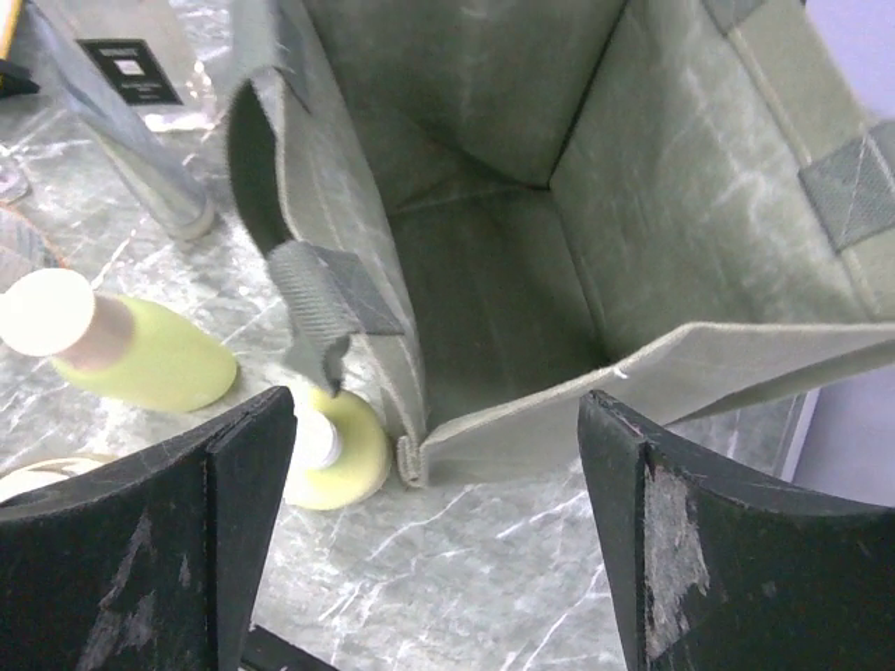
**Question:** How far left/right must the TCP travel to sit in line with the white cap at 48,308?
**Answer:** Left: 212 millimetres.

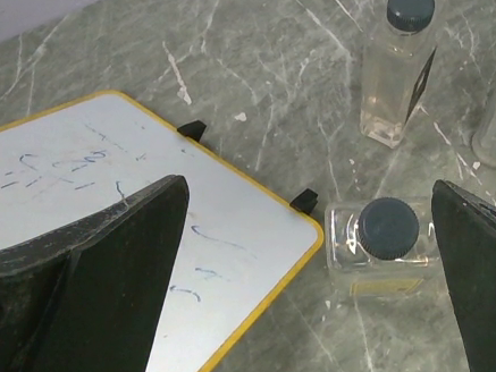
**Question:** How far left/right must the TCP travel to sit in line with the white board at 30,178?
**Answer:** Left: 241 millimetres.

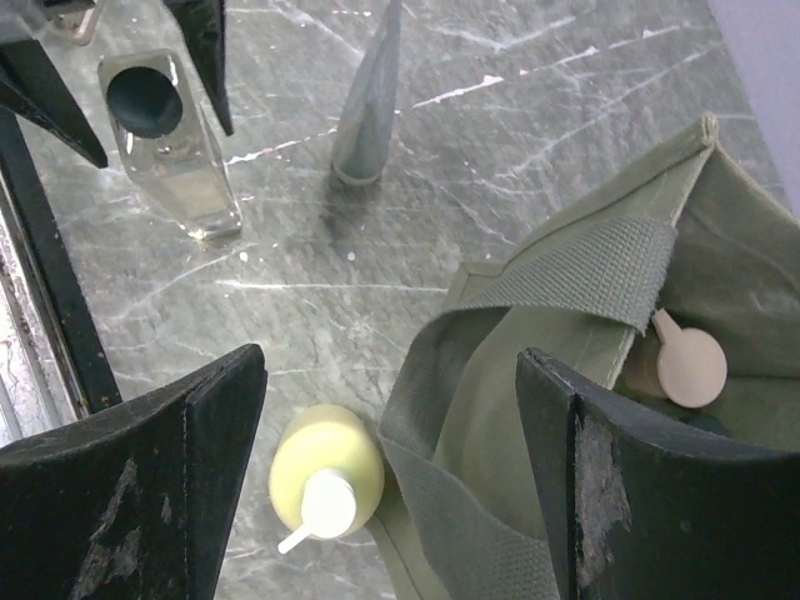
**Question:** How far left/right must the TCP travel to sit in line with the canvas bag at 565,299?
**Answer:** Right: 57 millimetres.

